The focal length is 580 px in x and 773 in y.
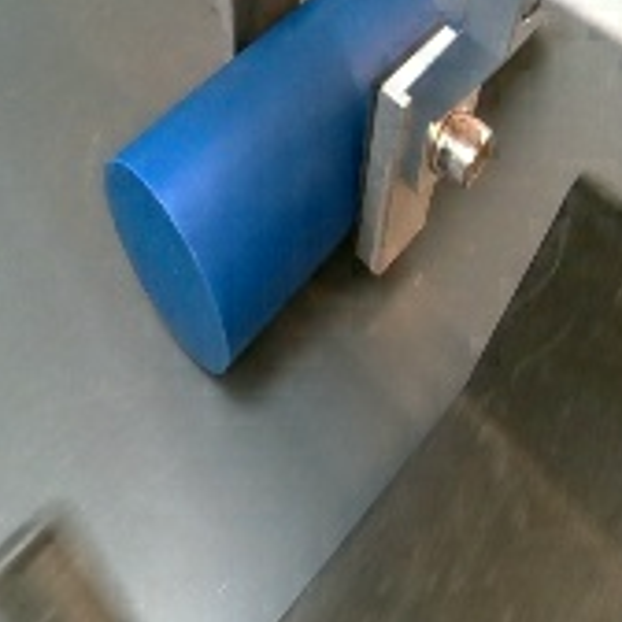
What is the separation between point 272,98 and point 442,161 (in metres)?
0.038

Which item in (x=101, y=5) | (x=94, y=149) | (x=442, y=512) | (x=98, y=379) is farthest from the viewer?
(x=101, y=5)

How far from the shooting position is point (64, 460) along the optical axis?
4.87 inches

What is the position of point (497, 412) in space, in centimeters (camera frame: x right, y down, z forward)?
(3.8, 1.5, 12.1)

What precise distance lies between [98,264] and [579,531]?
119 mm

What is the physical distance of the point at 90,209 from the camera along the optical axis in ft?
0.517

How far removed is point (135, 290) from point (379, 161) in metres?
0.066

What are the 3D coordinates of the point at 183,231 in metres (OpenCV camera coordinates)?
(-0.025, -0.012, 0.113)

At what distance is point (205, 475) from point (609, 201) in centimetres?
8.9

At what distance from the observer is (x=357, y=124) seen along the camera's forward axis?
136 mm

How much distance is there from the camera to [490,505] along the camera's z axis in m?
0.113

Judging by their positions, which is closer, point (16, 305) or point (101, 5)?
point (16, 305)

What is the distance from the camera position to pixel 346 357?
0.447 feet

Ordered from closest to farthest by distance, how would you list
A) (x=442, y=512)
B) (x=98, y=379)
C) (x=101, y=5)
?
(x=442, y=512) < (x=98, y=379) < (x=101, y=5)

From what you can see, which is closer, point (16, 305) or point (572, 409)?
point (572, 409)

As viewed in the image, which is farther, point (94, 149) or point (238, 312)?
point (94, 149)

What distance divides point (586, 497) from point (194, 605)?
7.6 centimetres

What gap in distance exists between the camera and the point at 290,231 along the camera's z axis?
0.127 m

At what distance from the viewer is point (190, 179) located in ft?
0.379

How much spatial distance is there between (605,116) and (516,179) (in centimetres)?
3.7

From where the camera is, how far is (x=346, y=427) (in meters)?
0.128

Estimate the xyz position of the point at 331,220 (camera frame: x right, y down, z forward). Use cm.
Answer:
(0.5, -1.6, 13.7)

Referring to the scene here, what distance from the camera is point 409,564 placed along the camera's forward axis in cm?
10.8
